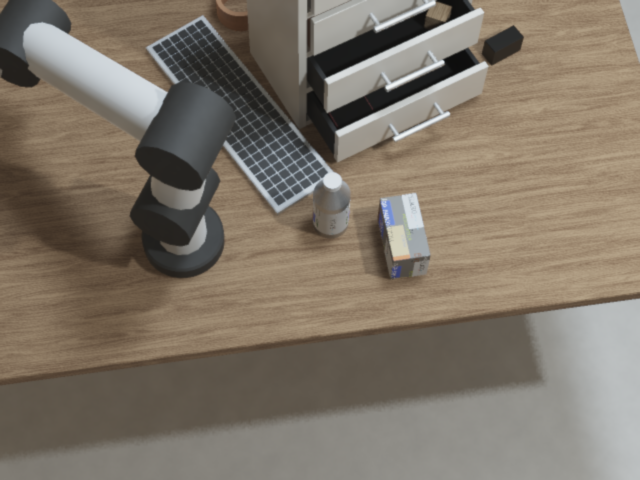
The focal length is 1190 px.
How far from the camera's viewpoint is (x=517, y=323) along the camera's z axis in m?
2.97

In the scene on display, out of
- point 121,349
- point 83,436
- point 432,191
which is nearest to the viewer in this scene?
point 121,349

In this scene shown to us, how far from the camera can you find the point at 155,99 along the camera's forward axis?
1737mm

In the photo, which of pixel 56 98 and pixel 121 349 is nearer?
pixel 121 349

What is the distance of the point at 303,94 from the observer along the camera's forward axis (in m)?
2.10

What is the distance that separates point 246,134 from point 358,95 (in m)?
0.23

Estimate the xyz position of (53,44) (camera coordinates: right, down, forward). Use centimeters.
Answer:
(-41.8, -30.6, 186.2)

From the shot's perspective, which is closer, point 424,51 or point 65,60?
point 65,60

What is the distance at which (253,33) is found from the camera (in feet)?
7.16

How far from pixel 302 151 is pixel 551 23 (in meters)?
0.57

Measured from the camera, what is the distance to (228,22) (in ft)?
7.45

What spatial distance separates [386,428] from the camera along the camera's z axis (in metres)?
2.85

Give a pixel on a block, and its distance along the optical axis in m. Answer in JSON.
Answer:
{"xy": [437, 16], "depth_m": 2.109}

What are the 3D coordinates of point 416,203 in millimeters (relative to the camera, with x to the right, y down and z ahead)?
(166, -63, 2039)

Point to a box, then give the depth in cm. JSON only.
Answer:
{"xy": [403, 236], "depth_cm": 201.0}

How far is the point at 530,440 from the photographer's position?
2.84m

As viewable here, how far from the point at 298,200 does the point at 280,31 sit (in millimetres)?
302

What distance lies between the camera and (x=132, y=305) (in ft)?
6.67

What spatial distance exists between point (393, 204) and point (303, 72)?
27.3cm
